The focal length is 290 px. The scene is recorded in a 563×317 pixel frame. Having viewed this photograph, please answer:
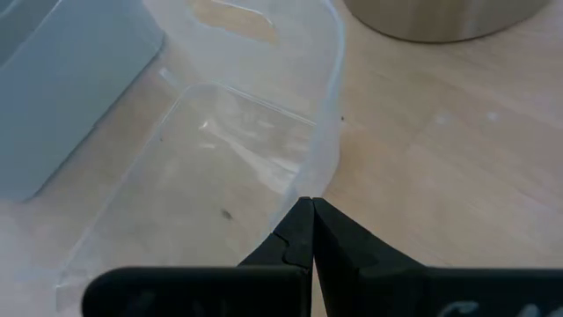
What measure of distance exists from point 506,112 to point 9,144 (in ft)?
0.963

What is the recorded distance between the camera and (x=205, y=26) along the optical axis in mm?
223

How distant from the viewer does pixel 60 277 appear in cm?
18.2

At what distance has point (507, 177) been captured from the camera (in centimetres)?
13.3

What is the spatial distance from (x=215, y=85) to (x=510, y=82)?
175 mm

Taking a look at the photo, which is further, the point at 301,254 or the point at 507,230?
the point at 507,230

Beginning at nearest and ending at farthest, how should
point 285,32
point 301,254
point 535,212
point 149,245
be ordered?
point 301,254
point 535,212
point 149,245
point 285,32

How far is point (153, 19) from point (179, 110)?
78mm

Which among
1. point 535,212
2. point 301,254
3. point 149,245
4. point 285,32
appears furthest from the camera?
point 285,32

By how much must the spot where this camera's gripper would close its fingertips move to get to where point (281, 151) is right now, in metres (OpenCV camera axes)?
(-0.011, -0.024, 0.057)

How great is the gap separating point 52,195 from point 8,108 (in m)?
0.068

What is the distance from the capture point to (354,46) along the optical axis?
180mm

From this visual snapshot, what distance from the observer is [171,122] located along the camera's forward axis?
7.84 inches

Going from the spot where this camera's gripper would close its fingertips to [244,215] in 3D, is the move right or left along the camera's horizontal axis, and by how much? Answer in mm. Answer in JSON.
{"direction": "left", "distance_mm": 32}

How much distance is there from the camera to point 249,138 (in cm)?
17.5

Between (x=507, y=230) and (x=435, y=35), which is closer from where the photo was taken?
(x=507, y=230)

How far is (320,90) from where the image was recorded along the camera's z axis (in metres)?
0.175

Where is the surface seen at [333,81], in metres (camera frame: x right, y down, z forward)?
(0.031, -0.048, 0.173)

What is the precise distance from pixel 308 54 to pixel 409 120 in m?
0.078

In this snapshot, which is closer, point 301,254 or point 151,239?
point 301,254

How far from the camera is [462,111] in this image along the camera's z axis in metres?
0.149

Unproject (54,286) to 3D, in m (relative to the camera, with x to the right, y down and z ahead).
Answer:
(-0.147, 0.082, 0.181)

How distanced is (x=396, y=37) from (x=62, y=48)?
0.208 meters

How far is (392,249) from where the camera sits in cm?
6.4

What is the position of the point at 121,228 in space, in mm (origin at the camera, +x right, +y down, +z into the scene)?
(-104, 44, 182)

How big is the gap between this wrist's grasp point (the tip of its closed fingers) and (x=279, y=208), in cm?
4.8

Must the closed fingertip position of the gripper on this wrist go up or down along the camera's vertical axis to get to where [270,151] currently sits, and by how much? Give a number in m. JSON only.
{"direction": "up", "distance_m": 0.024}
